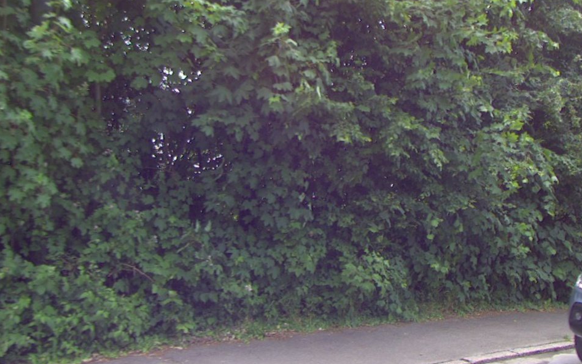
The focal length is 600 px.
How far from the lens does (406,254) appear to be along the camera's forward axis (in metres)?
9.06

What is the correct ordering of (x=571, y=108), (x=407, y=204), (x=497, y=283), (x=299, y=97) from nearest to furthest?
(x=299, y=97), (x=407, y=204), (x=497, y=283), (x=571, y=108)

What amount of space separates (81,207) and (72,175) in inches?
31.0

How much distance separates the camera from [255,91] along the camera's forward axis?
6.45 m

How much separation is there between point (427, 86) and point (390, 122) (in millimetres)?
1307

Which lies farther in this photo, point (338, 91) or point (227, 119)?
point (338, 91)

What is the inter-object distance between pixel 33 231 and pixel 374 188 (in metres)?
4.47

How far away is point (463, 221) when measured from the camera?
9324 millimetres

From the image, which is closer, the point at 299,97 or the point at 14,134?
the point at 14,134

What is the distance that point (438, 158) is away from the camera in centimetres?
840

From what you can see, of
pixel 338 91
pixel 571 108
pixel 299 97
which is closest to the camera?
pixel 299 97

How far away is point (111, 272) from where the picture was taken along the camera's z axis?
6605 mm

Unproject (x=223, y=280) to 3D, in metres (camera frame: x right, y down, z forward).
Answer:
(-0.79, 1.12, 7.04)

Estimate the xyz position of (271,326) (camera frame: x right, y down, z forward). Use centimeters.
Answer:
(-24, 173, 741)

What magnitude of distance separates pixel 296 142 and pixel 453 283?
395 centimetres

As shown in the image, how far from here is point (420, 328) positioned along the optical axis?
26.1 ft

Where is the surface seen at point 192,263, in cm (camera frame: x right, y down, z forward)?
(-114, 90, 689)

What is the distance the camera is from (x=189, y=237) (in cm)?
706

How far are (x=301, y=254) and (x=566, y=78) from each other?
601cm

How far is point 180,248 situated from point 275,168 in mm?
1503

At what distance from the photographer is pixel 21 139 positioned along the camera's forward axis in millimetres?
5181

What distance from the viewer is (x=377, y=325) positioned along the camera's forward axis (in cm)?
807

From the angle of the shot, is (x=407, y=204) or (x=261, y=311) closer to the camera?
(x=261, y=311)
